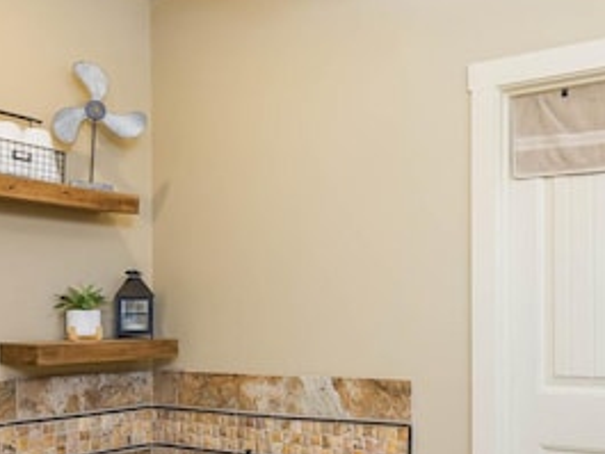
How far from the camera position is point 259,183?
3009 mm

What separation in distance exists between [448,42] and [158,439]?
212 cm

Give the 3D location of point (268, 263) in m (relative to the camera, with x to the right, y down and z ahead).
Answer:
(-0.12, 0.16, 2.94)

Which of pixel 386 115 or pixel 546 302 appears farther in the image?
pixel 386 115

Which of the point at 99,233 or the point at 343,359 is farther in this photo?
the point at 99,233

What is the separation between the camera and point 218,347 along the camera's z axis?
3.07 m

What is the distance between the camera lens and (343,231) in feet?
8.86

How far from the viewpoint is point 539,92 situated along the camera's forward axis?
2292mm

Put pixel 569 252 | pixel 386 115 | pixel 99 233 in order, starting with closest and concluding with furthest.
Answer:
pixel 569 252, pixel 386 115, pixel 99 233

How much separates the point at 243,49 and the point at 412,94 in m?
0.88

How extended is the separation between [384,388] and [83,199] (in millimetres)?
1396

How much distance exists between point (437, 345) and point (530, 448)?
19.2 inches

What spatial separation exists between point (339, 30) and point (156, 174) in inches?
44.2

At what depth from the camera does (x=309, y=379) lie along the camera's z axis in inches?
107

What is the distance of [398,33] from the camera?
263cm

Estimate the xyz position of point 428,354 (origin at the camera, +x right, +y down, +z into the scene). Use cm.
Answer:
(45, 46, 240)

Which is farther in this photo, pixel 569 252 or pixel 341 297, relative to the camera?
pixel 341 297

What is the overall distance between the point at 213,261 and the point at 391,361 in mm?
999

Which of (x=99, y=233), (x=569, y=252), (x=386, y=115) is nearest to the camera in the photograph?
(x=569, y=252)

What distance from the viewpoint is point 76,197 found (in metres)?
2.96

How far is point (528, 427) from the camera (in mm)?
2197

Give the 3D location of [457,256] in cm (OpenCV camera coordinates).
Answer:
(54, 10, 236)

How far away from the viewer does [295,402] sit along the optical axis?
2758 mm
